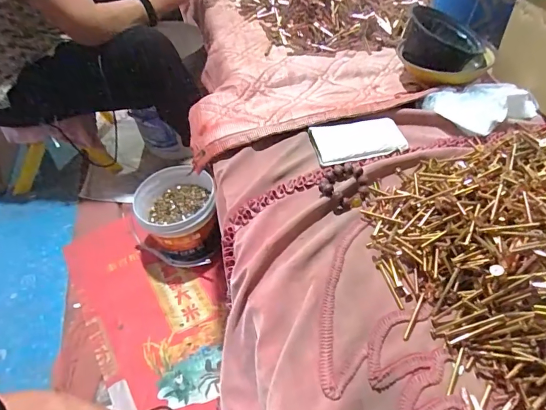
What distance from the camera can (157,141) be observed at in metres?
1.322

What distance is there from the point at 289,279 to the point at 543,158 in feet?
1.388

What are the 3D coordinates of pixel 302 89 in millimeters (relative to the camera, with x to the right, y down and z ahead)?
(62, -235, 787)

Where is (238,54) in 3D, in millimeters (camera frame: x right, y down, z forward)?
(-75, -337, 878)

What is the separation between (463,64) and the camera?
2.425 feet

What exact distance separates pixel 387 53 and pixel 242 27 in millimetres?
364

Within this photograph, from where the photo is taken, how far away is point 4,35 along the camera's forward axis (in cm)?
93.8

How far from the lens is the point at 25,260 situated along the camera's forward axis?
1.106 meters

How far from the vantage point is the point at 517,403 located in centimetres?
38.0

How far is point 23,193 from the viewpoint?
129.5 cm

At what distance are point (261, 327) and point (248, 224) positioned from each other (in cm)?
16.1

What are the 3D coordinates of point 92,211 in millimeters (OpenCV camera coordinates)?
(-558, 20, 1261)

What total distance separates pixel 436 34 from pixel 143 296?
0.930m

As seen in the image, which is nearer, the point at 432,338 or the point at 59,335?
the point at 432,338

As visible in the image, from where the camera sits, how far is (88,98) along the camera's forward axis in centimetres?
109.8

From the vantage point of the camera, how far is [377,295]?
48.9 cm

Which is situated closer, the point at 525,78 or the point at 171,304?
the point at 525,78

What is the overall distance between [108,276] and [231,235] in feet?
2.125

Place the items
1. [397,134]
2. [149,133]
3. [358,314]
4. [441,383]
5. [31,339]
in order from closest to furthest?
1. [441,383]
2. [358,314]
3. [397,134]
4. [31,339]
5. [149,133]

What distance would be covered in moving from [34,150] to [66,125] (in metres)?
0.140

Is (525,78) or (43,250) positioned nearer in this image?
(525,78)

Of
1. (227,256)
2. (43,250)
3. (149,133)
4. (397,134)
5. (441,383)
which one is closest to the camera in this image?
(441,383)

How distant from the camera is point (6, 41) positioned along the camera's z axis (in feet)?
3.111
